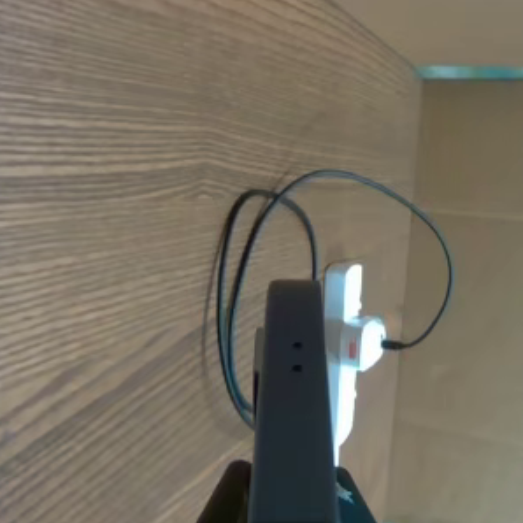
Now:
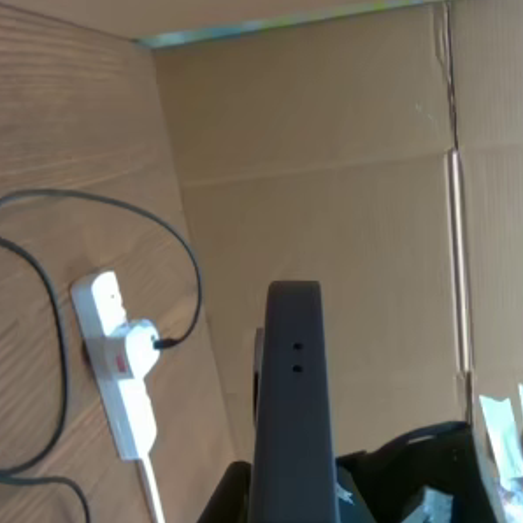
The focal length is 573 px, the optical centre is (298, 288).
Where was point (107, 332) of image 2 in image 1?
[346, 319]
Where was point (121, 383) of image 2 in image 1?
[344, 369]
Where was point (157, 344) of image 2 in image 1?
[384, 343]
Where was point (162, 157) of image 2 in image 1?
[407, 178]
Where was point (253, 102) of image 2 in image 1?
[509, 145]
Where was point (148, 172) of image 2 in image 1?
[396, 189]
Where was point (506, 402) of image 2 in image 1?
out of view
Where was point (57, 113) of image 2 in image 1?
[355, 114]
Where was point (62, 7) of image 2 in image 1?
[386, 24]
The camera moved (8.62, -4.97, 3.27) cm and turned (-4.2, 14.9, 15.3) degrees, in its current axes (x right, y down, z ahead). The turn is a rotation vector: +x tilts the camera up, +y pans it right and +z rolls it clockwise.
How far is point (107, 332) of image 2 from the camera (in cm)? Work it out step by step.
In image 1: (346, 319)
Lens distortion: small
With the camera's turn undone = (346, 319) rotated by (4.2, -14.9, -15.3) degrees = (199, 283)
Disparity in x = 199 - 107 = 92 px
Pixels from centre = 199 - 298 = -99 px
Depth = (focal length · move right - pixels from centre · move ahead) / disparity = (573 · 8.62 - (-99) · 3.27) / 92 = (4939.26 - (-323.73)) / 92 = 5262.99 / 92 = 57.2 cm
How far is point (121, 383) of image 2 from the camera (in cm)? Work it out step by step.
In image 1: (344, 369)
Lens distortion: small
With the camera's turn undone = (344, 369) rotated by (4.2, -14.9, -15.3) degrees = (210, 332)
Disparity in x = 210 - 121 = 89 px
Pixels from centre = 210 - 298 = -88 px
Depth = (focal length · move right - pixels from centre · move ahead) / disparity = (573 · 8.62 - (-88) · 3.27) / 89 = (4939.26 - (-287.76)) / 89 = 5227.02 / 89 = 58.7 cm
